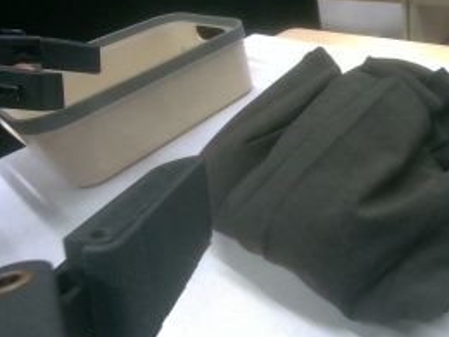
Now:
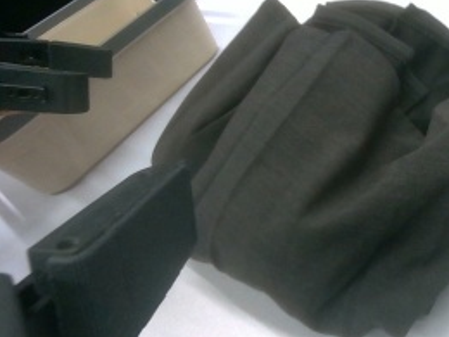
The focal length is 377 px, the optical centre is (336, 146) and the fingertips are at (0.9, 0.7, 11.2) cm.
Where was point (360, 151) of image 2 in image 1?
[400, 169]
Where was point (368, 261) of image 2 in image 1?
[404, 255]
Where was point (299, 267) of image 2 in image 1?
[348, 251]
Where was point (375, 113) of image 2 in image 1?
[413, 142]
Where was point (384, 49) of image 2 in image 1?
[421, 96]
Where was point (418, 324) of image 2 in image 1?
[437, 320]
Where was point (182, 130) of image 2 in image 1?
[231, 140]
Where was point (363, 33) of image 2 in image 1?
[406, 81]
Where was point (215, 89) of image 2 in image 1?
[263, 111]
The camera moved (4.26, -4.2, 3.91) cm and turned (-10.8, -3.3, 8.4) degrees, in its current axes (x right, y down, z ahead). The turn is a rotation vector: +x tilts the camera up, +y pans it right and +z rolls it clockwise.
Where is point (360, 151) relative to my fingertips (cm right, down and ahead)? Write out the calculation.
In image 1: (400, 169)
Lens distortion: small
Corrected for the turn = (400, 169) rotated by (10.8, 3.3, -8.4) degrees = (421, 86)
Disparity in y = 86 − 151 = -65 px
Pixels from centre = 86 − 146 = -60 px
Depth = (focal length × move down − pixels from centre × move ahead) ÷ disparity = (377 × (-4.2) − (-60) × 3.91) ÷ (-65) = (-1583.4 − (-234.6)) ÷ (-65) = -1348.8 ÷ (-65) = 20.8 cm
Right of the camera = (x − centre x) × depth ÷ focal length = (360 − 336) × 20.8 ÷ 377 = 1.3 cm
Down from the camera = (y − centre y) × depth ÷ focal length = (151 − 146) × 20.8 ÷ 377 = 0.3 cm
Offset = (right, down, depth) − fingertips = (1.3, 0.3, 20.8) − (0.9, 0.7, 11.2) = (0.4, -0.4, 9.6) cm
Would the fingertips close on that exact spot? no
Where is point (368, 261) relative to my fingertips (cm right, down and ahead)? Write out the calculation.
In image 1: (404, 255)
Lens distortion: small
Corrected for the turn = (404, 255) rotated by (10.8, 3.3, -8.4) degrees = (434, 170)
Disparity in y = 170 − 261 = -91 px
Pixels from centre = 170 − 146 = 24 px
Depth = (focal length × move down − pixels from centre × move ahead) ÷ disparity = (377 × (-4.2) − 24 × 3.91) ÷ (-91) = (-1583.4 − 93.84) ÷ (-91) = -1677.24 ÷ (-91) = 18.4 cm
Right of the camera = (x − centre x) × depth ÷ focal length = (368 − 336) × 18.4 ÷ 377 = 1.6 cm
Down from the camera = (y − centre y) × depth ÷ focal length = (261 − 146) × 18.4 ÷ 377 = 5.6 cm
Offset = (right, down, depth) − fingertips = (1.6, 5.6, 18.4) − (0.9, 0.7, 11.2) = (0.7, 4.9, 7.2) cm
Would the fingertips close on that exact spot? no
